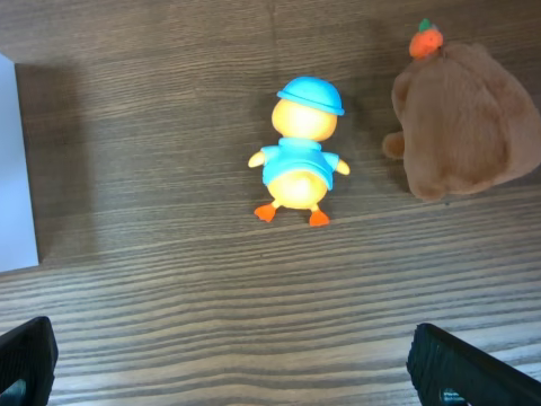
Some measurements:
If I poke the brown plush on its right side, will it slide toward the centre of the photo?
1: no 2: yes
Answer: 2
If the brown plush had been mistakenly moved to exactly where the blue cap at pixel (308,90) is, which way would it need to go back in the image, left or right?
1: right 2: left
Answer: 1
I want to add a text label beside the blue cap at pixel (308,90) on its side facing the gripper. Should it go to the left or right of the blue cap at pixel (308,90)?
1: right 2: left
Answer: 2
